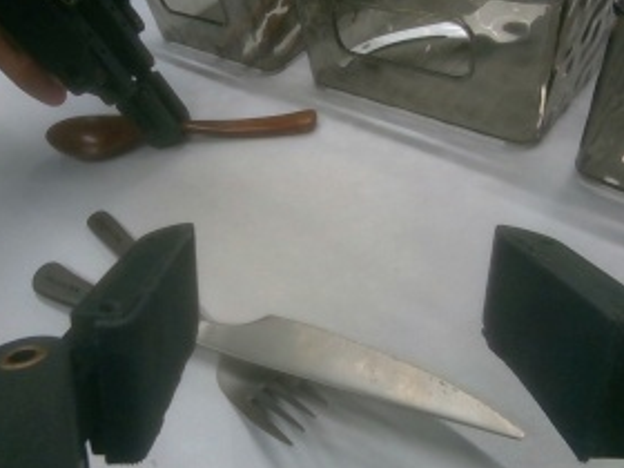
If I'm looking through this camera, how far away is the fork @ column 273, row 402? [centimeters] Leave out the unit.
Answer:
18.1
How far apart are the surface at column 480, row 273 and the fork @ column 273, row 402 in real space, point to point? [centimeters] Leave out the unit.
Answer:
9.9
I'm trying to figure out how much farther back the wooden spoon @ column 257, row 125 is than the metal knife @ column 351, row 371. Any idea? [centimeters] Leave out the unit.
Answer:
12.3
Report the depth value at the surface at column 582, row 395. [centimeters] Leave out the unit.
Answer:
7.5
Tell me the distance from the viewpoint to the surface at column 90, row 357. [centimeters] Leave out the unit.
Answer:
6.6
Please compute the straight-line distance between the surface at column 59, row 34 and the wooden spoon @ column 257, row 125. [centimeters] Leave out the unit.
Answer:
11.4
